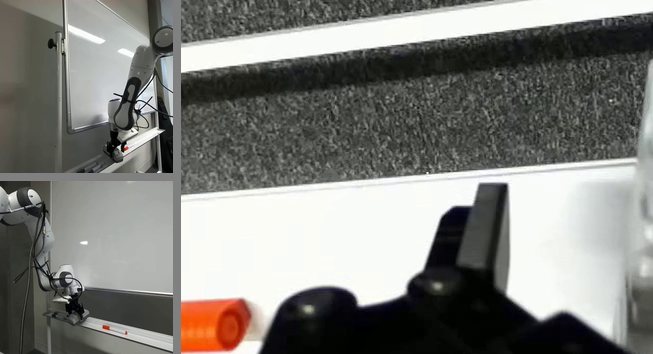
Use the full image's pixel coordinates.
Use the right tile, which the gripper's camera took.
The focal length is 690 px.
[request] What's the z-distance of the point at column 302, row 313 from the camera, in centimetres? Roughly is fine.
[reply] 12 cm
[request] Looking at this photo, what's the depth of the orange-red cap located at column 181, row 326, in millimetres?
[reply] 247 mm
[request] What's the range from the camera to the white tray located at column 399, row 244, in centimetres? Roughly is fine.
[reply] 23 cm
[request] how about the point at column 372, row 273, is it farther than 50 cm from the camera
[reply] no
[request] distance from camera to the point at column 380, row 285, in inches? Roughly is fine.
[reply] 9 in
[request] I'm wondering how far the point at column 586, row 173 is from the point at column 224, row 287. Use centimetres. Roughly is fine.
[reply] 13 cm
